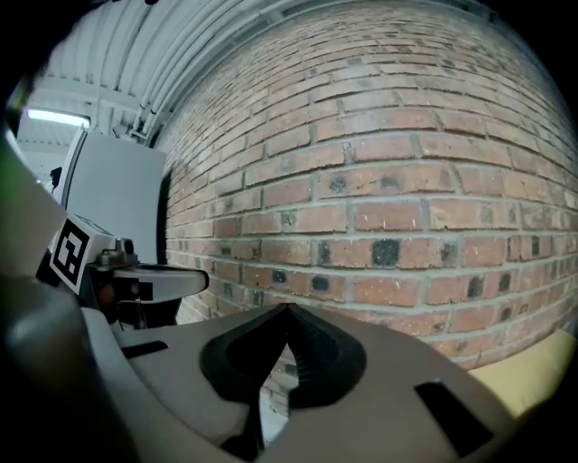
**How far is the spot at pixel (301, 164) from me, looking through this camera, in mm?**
248 mm

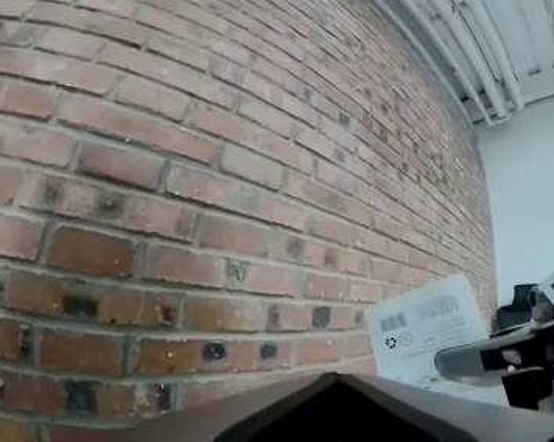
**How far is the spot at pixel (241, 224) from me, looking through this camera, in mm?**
369 mm

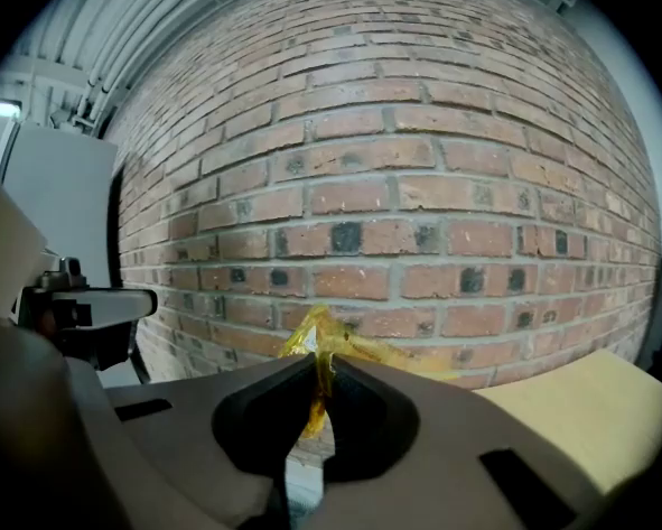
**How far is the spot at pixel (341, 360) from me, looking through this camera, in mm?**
95 mm

